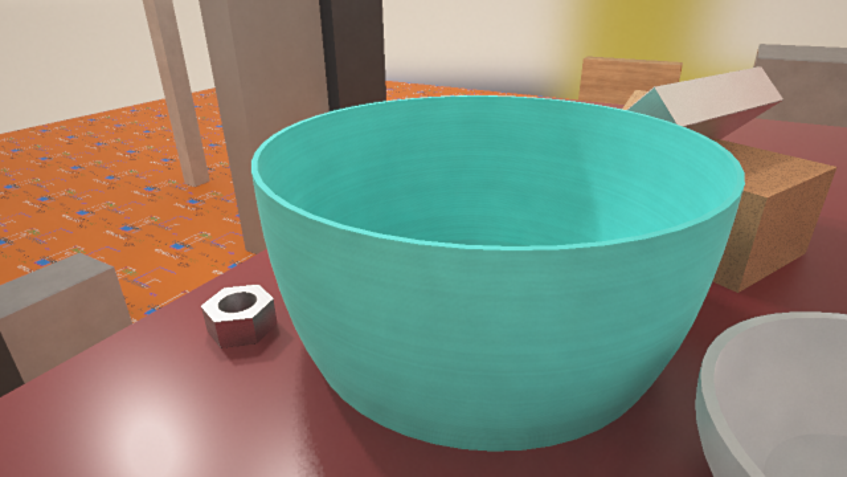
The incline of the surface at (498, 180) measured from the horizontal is 81°.
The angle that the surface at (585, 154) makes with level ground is 86°.
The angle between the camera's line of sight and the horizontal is 27°.
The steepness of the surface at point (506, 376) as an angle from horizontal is 83°.
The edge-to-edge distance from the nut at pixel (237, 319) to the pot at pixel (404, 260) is 1.4 centimetres.
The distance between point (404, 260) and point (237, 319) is 14.1 centimetres.
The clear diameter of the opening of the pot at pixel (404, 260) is 20.9 centimetres.
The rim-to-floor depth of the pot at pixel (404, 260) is 9.8 centimetres.
